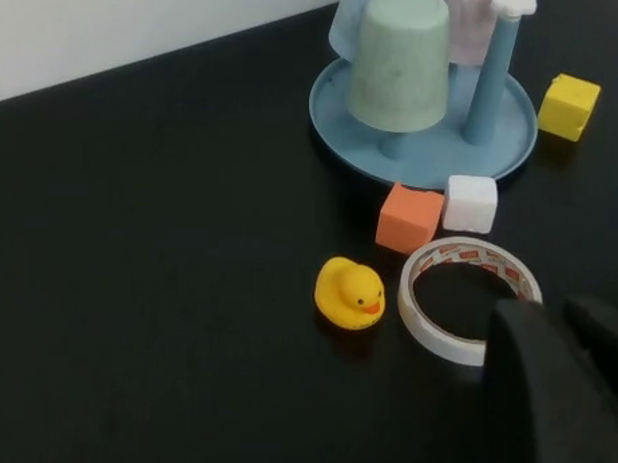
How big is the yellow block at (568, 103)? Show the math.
Actual size ≈ 4.8 cm
Edge pixels: (556, 134), (578, 79)
Size in pixels = sqrt((578 - 556)^2 + (134 - 79)^2) = 59 px
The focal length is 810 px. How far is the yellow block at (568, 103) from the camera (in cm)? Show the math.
Depth = focal length * actual size / size in pixels = 810 * 4.8 / 59 = 65.9 cm
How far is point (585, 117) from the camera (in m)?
0.646
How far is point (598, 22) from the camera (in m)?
0.787
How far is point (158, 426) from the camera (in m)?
0.475
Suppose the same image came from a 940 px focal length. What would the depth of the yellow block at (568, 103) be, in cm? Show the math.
Depth = focal length * actual size / size in pixels = 940 * 4.8 / 59 = 76.5 cm
